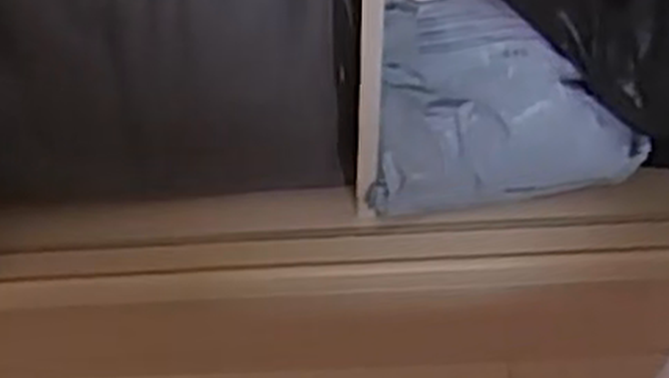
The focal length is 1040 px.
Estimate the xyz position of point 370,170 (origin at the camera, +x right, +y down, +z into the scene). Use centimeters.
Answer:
(3.9, -2.0, 113.1)

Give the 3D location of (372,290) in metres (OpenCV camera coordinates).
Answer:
(0.039, 0.106, 1.086)

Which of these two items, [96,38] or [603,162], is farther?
[603,162]

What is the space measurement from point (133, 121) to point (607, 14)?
48.1 centimetres

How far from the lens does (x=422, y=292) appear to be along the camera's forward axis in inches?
42.91

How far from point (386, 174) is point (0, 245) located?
16.30 inches

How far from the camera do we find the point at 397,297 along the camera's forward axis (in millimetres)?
1089

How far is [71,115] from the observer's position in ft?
3.399

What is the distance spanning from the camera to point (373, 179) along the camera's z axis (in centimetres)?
112.7

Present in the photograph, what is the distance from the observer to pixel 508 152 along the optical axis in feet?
3.595

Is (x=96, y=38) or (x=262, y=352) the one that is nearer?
(x=96, y=38)

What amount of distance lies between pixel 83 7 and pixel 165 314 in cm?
32.5

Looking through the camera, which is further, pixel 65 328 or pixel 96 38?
pixel 65 328

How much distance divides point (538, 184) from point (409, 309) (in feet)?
0.634

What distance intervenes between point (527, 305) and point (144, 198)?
0.422 meters

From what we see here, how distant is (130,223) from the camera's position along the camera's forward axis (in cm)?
110.9

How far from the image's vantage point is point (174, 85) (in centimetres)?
101.5

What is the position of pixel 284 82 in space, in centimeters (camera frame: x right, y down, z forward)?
(-4.9, -10.3, 100.5)

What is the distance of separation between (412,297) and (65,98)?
409 mm

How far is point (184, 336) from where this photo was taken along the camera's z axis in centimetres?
110.5

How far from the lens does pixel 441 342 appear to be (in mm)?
1148
